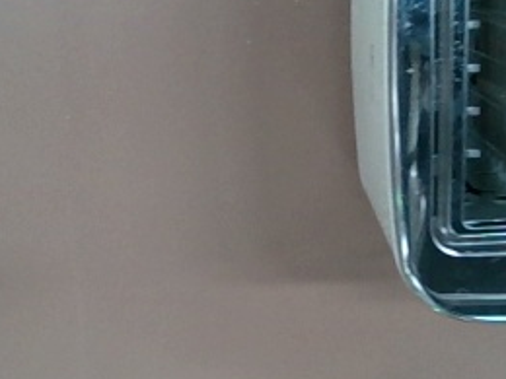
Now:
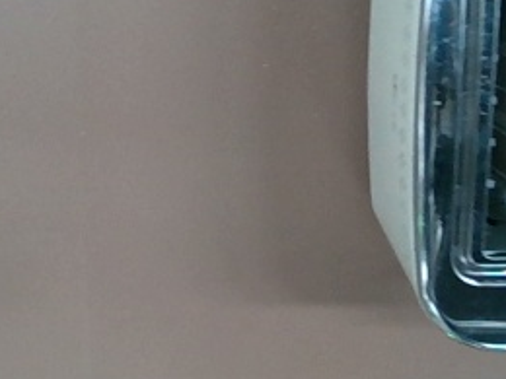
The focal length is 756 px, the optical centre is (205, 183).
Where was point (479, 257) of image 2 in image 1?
[459, 227]
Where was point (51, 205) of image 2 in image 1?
[39, 190]
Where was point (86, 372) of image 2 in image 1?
[82, 356]
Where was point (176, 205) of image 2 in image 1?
[164, 186]
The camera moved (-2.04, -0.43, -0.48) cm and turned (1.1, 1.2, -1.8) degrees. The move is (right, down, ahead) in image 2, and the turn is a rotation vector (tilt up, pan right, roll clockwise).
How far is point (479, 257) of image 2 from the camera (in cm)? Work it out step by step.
In image 1: (459, 227)
Lens distortion: small
Without the rotation = (459, 227) rotated by (-1.1, -1.2, 1.8) degrees = (440, 249)
Disparity in x = 440 − 479 = -39 px
Pixels from centre = 440 − 205 = 235 px
Depth = (focal length × move right − pixels from centre × move ahead) ÷ disparity = (756 × (-2.04) − 235 × (-0.48)) ÷ (-39) = (-1542.24 − (-112.8)) ÷ (-39) = -1429.44 ÷ (-39) = 36.7 cm
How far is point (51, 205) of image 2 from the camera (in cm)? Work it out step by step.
In image 1: (39, 190)
Lens distortion: small
Without the rotation = (39, 190) rotated by (-1.1, -1.2, 1.8) degrees = (22, 199)
Disparity in x = 22 − 51 = -29 px
Pixels from centre = 22 − 205 = -183 px
Depth = (focal length × move right − pixels from centre × move ahead) ÷ disparity = (756 × (-2.04) − (-183) × (-0.48)) ÷ (-29) = (-1542.24 − 87.84) ÷ (-29) = -1630.08 ÷ (-29) = 56.2 cm
